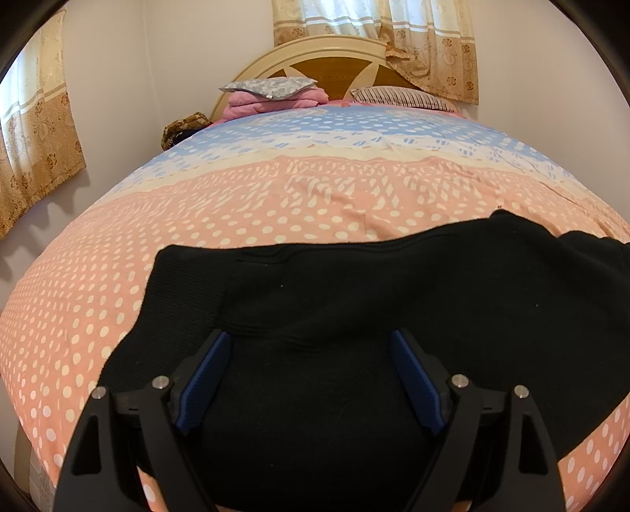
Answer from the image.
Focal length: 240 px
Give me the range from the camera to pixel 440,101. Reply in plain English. The distance from the camera to pixel 440,101 is 104.2 centimetres.
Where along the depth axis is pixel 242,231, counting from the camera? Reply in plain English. The estimated depth of pixel 242,231 from the camera is 20.4 centimetres.
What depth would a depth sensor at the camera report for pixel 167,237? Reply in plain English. Seen from the camera, pixel 167,237 lies at a depth of 21.3 centimetres.
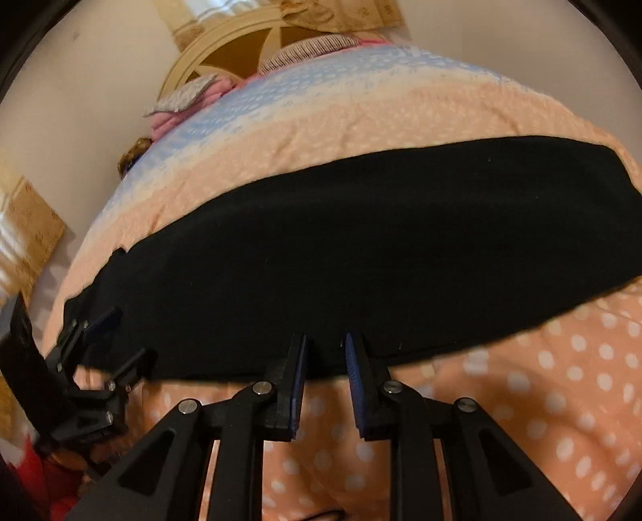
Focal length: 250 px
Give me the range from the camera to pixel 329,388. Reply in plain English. The distance from the camera to pixel 329,388 is 10.8 centimetres.
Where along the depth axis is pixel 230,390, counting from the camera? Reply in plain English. The estimated depth of pixel 230,390 from the camera is 12.0 centimetres.
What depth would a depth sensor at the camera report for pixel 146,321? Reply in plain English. Seen from the camera, pixel 146,321 lies at a depth of 16.6 centimetres.
